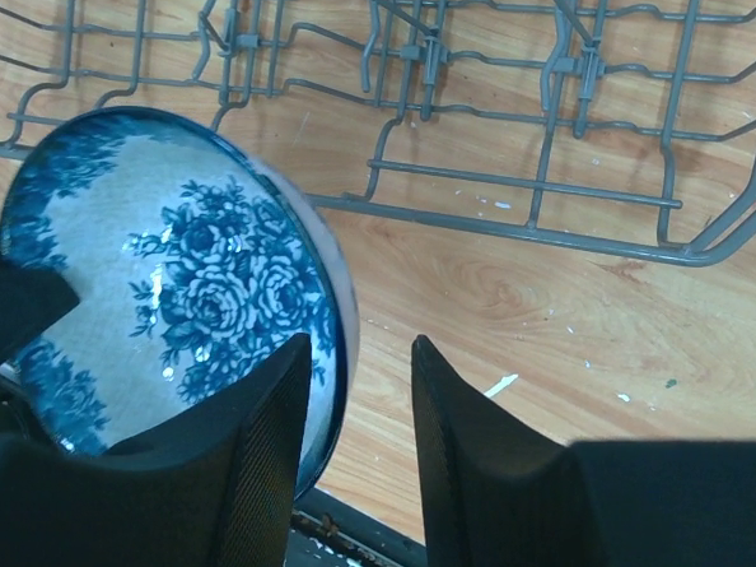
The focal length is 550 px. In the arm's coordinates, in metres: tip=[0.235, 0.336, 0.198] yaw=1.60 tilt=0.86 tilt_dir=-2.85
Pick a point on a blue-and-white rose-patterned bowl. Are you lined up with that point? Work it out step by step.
Blue-and-white rose-patterned bowl: at (190, 245)
Going straight down, the gripper lands at: (360, 345)
Offset right in the picture ≈ -0.069 m
Offset up in the picture ≈ 0.027 m
Picture right, in the arm's axes = (cos(yaw), sin(yaw)) = (cos(1.60), sin(1.60)) = (-0.029, 1.000)
Picture up, in the arm's axes = (-sin(yaw), cos(yaw)) = (-1.000, -0.029)
Move = offset right × picture right + offset up × picture up = -0.069 × (-0.029, 1.000) + 0.027 × (-1.000, -0.029) = (-0.025, -0.070) m
New position = tip + move = (0.235, 0.336) + (-0.025, -0.070) = (0.210, 0.266) m
Distance to move = √((-0.025)² + (-0.070)²) = 0.074 m
Lined up (within 0.02 m)? 0.074 ≥ 0.02, so no
